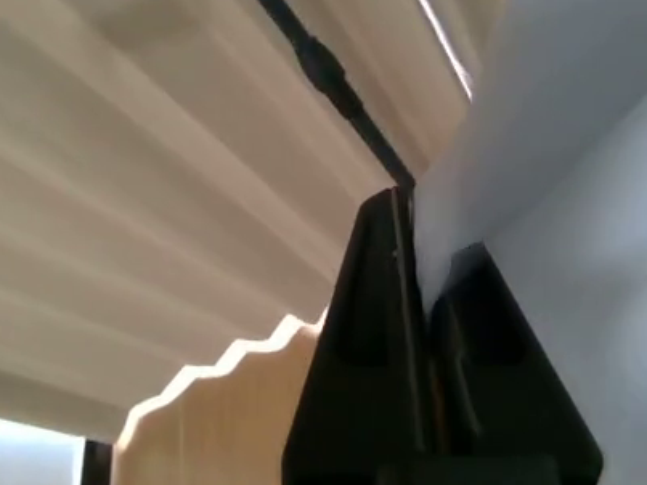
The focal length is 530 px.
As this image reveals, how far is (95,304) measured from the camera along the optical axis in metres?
1.165

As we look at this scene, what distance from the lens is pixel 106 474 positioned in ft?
5.498

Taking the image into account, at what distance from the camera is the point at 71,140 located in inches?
33.22

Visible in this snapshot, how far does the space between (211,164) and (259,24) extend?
0.281 m

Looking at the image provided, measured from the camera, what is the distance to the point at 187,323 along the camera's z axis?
1297 mm

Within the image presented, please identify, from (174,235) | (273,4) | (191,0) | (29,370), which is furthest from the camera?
(29,370)

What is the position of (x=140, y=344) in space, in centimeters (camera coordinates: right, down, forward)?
(-44.0, 24.6, 132.0)

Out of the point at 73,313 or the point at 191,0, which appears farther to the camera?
the point at 73,313

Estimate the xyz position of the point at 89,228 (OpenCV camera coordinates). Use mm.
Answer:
(-423, -26, 993)

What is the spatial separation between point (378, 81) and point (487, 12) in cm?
21.1

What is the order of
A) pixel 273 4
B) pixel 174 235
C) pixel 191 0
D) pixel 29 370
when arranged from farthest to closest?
pixel 29 370 → pixel 174 235 → pixel 191 0 → pixel 273 4

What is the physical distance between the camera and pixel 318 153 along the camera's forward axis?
95.4 centimetres

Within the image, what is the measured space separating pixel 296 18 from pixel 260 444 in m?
1.144

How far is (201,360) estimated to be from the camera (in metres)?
1.448

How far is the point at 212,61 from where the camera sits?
788mm

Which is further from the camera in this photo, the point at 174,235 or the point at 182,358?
the point at 182,358

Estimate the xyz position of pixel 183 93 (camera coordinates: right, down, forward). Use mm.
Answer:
(-210, -227, 813)

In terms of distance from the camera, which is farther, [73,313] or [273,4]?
[73,313]

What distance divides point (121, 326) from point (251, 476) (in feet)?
1.601

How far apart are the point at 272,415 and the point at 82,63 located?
95.0 centimetres

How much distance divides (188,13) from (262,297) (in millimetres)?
713

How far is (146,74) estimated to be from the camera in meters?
0.779

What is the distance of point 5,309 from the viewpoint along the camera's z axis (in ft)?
3.644
